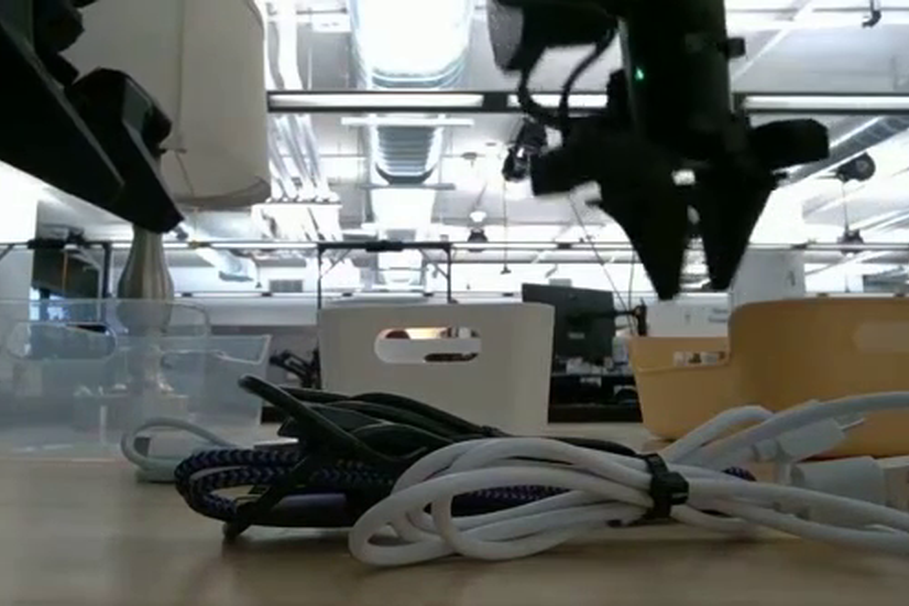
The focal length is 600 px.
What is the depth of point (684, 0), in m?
0.323
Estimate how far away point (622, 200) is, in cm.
33.7
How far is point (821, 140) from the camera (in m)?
0.358
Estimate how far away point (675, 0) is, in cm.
32.4
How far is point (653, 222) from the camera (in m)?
0.345
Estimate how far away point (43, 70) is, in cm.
19.3
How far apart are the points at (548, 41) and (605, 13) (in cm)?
3.2
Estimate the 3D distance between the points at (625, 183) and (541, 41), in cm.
9.2
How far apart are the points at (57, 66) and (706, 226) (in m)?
0.364
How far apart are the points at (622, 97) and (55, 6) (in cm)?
30.6
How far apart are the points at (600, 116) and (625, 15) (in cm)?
5.9
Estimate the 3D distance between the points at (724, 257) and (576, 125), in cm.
12.4
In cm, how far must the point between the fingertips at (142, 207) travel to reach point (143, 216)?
2.5
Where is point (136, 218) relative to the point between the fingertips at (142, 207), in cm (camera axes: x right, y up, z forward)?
-1.2, 0.0, 2.3
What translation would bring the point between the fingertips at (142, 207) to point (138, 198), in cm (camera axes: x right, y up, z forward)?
-1.2, 0.9, 2.4
